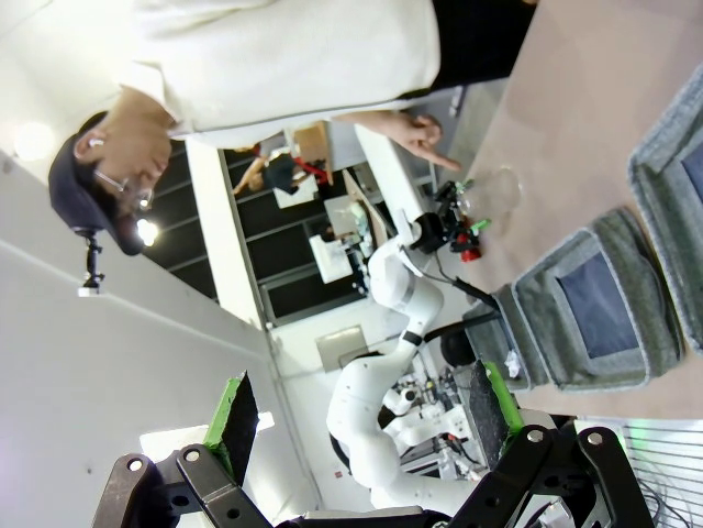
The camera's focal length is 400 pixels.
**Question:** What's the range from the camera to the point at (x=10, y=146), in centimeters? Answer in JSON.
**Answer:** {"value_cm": 259.0}

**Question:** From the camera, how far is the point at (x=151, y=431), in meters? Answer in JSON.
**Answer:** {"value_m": 2.183}

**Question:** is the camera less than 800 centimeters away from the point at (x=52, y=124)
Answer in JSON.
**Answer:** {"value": true}

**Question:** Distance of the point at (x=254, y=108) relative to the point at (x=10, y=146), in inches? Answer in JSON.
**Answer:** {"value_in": 143.3}

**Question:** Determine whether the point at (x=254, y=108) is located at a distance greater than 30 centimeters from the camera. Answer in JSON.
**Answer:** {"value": true}

